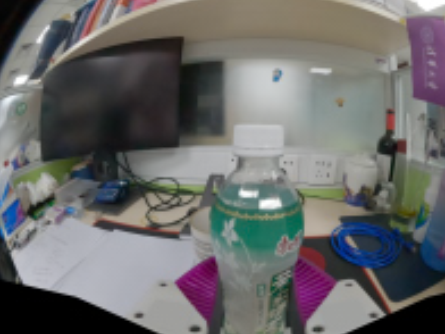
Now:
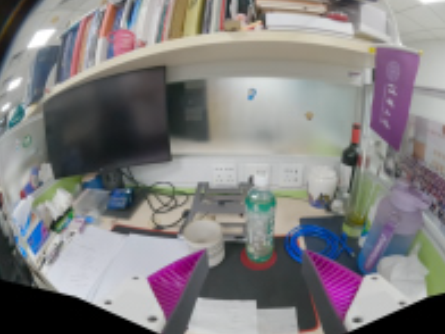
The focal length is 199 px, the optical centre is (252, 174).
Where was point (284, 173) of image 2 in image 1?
[316, 167]
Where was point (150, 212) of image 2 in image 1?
[146, 209]
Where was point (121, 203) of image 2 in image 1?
[111, 195]
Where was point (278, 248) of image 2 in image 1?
[323, 250]
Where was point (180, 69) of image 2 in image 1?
[198, 45]
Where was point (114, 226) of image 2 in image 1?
[98, 220]
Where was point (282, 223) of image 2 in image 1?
[320, 224]
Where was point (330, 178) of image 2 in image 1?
[371, 167]
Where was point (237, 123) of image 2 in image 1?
[259, 108]
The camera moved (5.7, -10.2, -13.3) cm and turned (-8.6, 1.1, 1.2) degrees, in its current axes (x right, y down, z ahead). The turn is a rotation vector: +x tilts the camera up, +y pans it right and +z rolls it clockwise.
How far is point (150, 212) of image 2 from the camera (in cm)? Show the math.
Match in image 1: (146, 209)
Lens distortion: too large to triangulate
Estimated depth ≈ 61.3 cm
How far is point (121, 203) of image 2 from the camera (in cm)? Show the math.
Match in image 1: (111, 195)
Lens distortion: too large to triangulate
Estimated depth ≈ 58.2 cm
